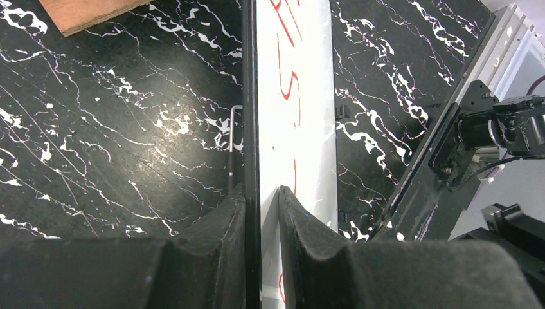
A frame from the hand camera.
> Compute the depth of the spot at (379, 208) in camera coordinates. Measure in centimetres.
43.4 centimetres
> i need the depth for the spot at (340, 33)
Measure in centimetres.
42.7 centimetres
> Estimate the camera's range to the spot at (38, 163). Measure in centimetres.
30.3 centimetres
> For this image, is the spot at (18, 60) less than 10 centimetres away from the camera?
Nope
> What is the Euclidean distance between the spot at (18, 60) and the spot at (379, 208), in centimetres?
50.4 centimetres
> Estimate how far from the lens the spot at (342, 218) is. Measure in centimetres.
41.3 centimetres
